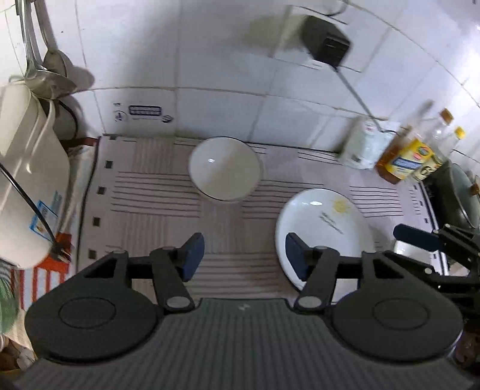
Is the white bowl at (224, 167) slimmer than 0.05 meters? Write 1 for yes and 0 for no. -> 0
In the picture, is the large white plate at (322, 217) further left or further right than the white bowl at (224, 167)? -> right
